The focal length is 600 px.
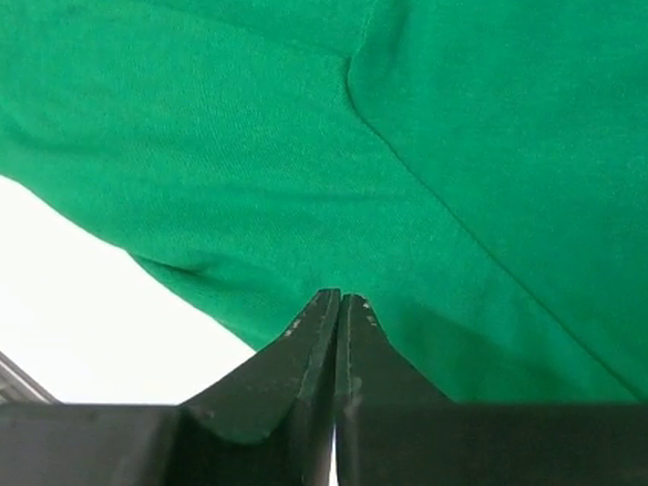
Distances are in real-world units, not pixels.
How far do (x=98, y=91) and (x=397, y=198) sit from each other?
0.132 meters

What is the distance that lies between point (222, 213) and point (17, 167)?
0.388 ft

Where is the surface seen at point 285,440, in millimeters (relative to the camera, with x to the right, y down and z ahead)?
(-4, 23, 71)

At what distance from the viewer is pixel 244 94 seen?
19.7 centimetres

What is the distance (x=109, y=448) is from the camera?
0.034m

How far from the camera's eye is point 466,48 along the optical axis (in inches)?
6.16

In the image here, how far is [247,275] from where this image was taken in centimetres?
21.1

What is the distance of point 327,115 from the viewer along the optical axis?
0.182m

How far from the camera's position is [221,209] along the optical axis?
211 mm

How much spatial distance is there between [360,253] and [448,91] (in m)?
0.055

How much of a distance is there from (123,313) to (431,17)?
0.181m

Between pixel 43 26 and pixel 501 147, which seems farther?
pixel 43 26

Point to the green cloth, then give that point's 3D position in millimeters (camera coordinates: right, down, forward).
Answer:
(564, 97), at (60, -36, 145)

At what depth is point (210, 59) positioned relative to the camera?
0.204m

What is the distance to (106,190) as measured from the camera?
0.785ft

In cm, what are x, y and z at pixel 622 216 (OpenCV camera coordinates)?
(7.4, -0.6, 14.3)

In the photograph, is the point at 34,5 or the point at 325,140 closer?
the point at 325,140

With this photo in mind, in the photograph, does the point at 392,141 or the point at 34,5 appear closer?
the point at 392,141
